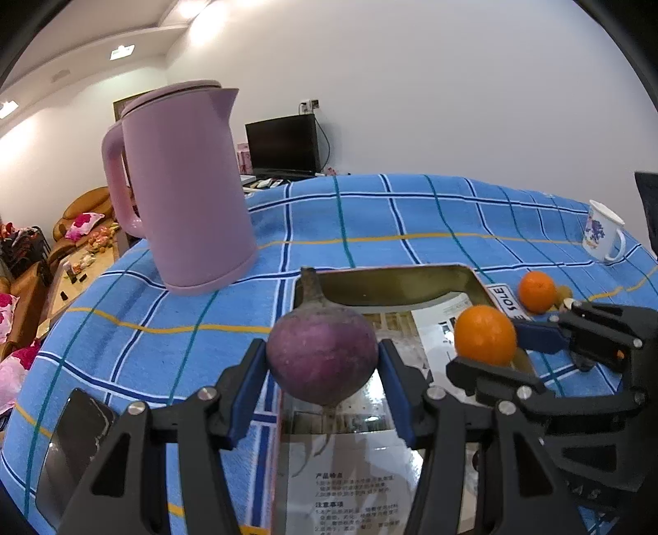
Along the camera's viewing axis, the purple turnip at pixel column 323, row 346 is 9.5 cm out.
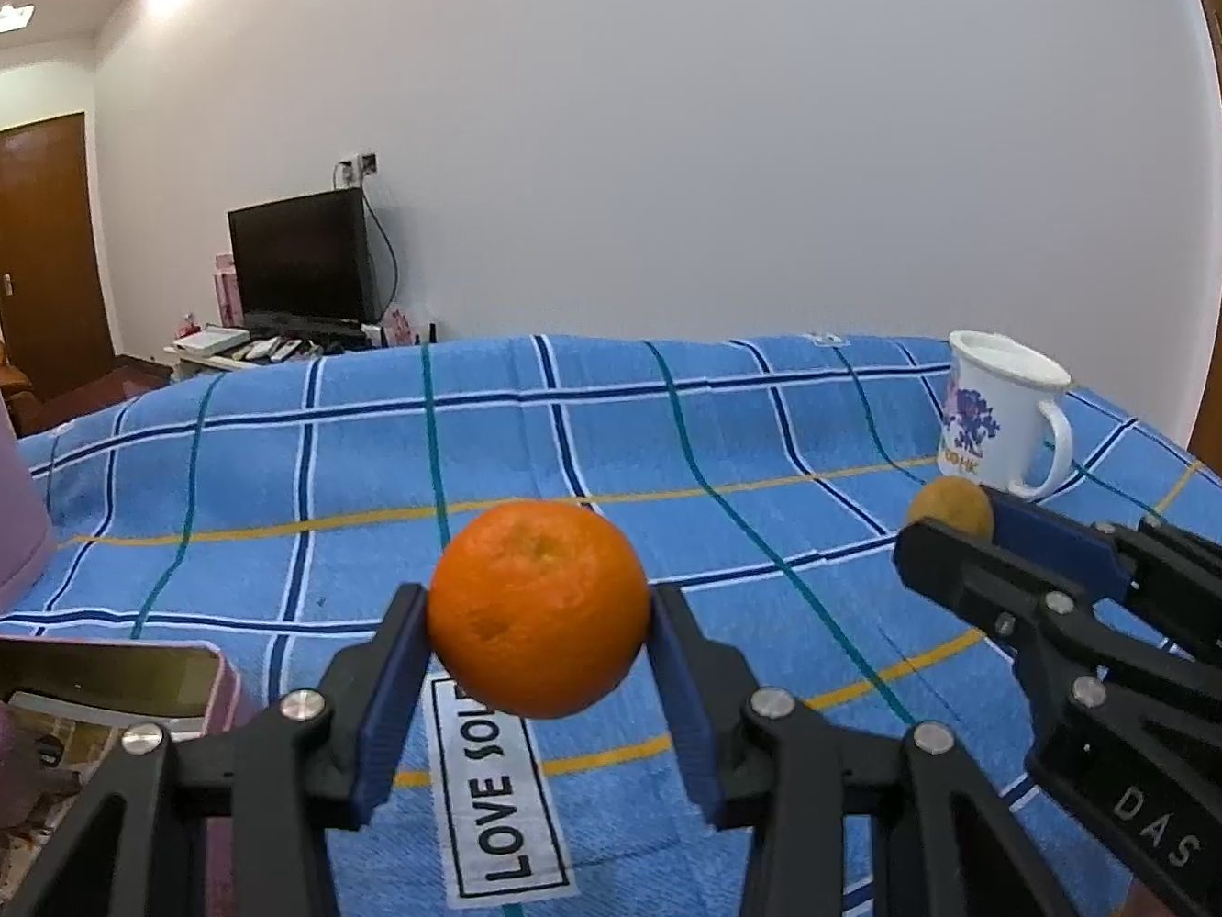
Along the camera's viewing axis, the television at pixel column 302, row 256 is 171.8 cm out.
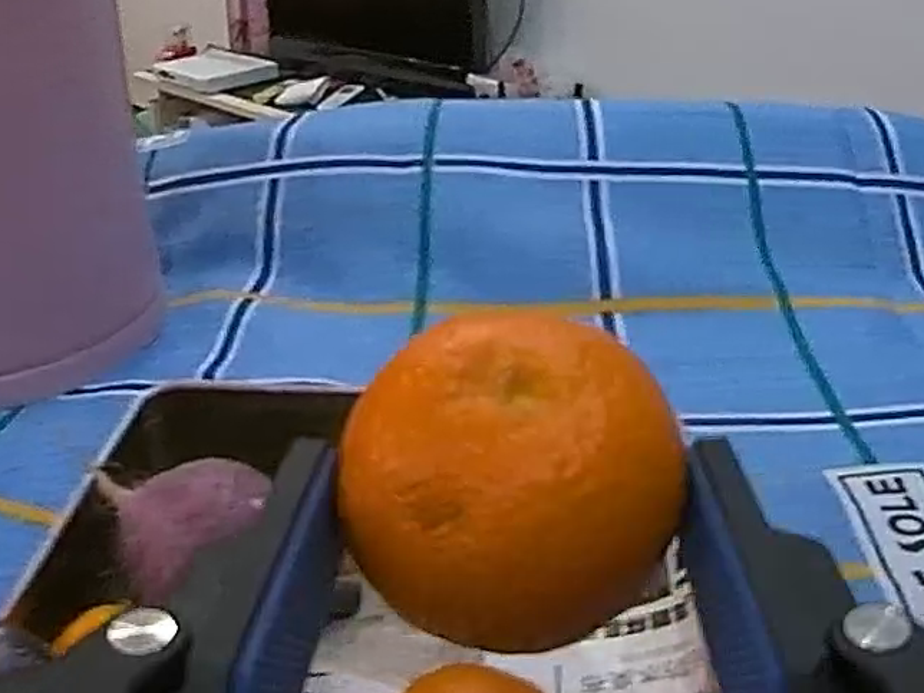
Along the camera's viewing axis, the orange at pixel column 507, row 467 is 10.0 cm out.
